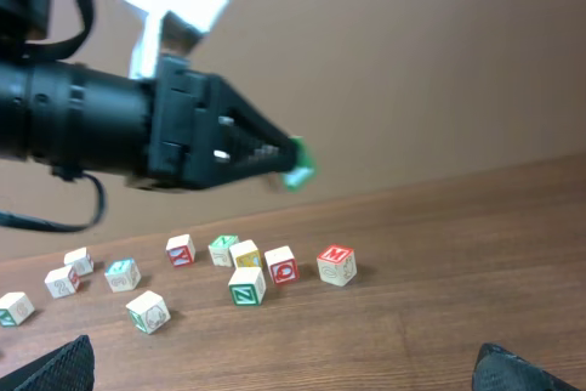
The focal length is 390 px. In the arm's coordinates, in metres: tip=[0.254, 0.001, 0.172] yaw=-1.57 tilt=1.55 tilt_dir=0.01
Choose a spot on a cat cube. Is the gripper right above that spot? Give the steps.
Cat cube: at (148, 311)
Spot straight below the gripper: below the image
Offset right in the image ≈ -0.184 m
Offset up in the image ≈ 0.262 m
Image right, in the arm's axes = (cos(yaw), sin(yaw)) = (cos(-1.57), sin(-1.57)) = (0.001, -1.000)
Image up, in the arm's axes = (-sin(yaw), cos(yaw)) = (1.000, 0.001)
Move = offset right × image right + offset up × image up = -0.184 × (0.001, -1.000) + 0.262 × (1.000, 0.001) = (0.262, 0.184) m
New position = tip + move = (0.254, 0.001) + (0.262, 0.184) = (0.516, 0.185) m
Length of the move = √(0.262² + 0.184²) = 0.320 m
Lined up (within 0.02 m)? 0.320 ≥ 0.02, so no
